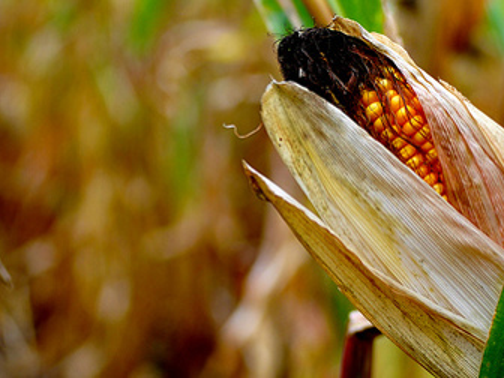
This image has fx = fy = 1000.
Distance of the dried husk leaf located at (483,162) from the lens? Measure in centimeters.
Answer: 46.3cm
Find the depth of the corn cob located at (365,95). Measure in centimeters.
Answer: 46.0cm
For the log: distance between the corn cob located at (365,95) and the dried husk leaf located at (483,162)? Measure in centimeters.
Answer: 6.4cm
